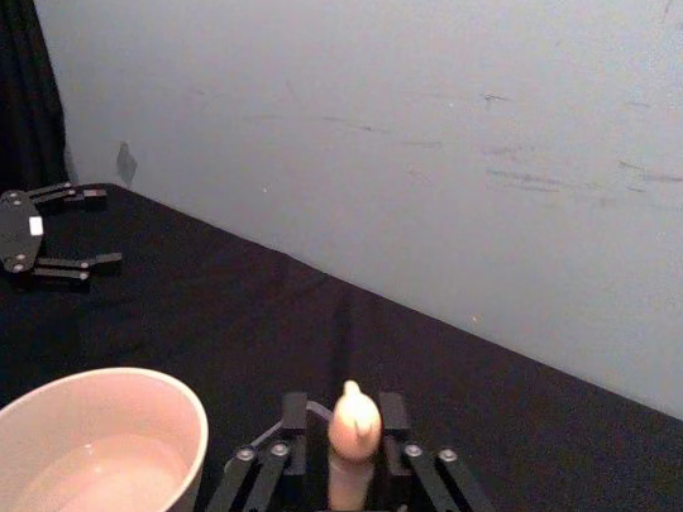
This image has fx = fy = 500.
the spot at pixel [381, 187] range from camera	50.3 centimeters
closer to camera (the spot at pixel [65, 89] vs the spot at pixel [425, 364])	The spot at pixel [425, 364]
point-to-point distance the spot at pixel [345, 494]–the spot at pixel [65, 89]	92.8 centimeters
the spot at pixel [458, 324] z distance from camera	50.0 centimeters
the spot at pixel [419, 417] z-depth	38.4 centimeters
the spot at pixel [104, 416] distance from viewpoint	31.5 centimeters
